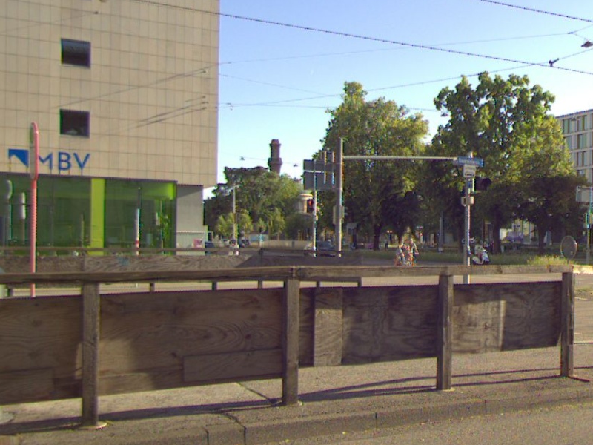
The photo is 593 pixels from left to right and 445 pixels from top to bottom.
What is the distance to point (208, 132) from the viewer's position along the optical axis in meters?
40.7

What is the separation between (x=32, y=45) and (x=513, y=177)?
38.3 m

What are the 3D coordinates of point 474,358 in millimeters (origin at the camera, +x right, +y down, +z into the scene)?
(1969, 1457, 7899)

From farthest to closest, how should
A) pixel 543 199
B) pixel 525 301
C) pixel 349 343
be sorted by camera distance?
1. pixel 543 199
2. pixel 525 301
3. pixel 349 343

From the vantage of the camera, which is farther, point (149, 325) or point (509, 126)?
point (509, 126)

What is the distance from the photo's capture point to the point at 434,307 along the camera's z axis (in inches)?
252

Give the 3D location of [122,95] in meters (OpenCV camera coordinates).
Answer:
(-8.47, -6.15, 39.36)

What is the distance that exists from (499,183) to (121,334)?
189ft

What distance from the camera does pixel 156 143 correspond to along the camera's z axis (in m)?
39.9

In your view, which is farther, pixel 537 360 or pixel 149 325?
pixel 537 360

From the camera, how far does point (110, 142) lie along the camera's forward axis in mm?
39139

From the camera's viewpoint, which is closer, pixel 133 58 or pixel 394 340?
pixel 394 340

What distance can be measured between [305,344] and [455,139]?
62.6m

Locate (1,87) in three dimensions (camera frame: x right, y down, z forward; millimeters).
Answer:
(-13430, -6060, 37689)

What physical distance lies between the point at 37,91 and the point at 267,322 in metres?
35.0

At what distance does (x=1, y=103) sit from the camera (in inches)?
1482

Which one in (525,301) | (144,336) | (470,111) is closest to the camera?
(144,336)

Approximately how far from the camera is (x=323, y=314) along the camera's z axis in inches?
235

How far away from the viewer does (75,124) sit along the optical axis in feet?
141

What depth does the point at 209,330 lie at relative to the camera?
18.8 feet

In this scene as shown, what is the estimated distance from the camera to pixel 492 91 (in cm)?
6405

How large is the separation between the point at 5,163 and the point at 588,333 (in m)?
33.0

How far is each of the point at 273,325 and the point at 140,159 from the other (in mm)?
34819
